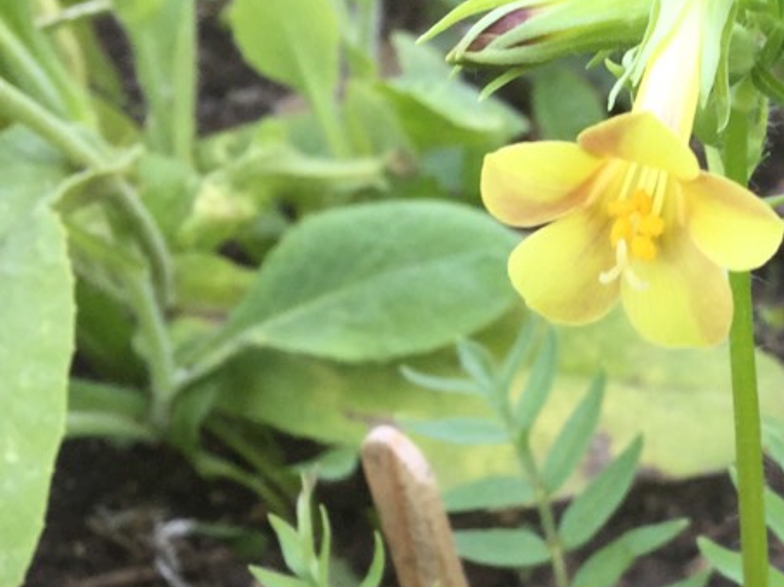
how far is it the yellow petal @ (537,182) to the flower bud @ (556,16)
15 millimetres.

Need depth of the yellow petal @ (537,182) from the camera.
204 millimetres.

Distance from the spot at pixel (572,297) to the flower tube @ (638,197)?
13 millimetres.

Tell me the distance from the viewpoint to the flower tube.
211 millimetres.

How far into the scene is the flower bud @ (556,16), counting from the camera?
204 millimetres.

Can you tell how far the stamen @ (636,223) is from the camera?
211 millimetres.

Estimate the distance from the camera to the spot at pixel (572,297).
217 millimetres.

